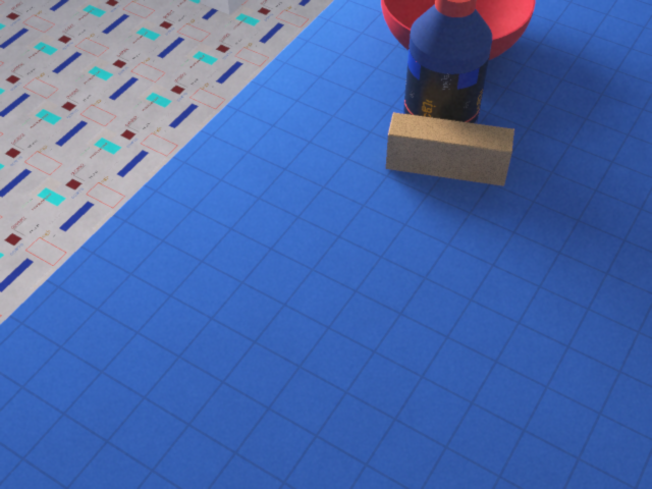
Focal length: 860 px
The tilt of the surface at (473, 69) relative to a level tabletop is 90°.
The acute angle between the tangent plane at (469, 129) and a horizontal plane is 0°.
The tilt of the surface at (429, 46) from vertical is 36°.
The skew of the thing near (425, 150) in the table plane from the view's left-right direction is 12°.
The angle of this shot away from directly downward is 39°.
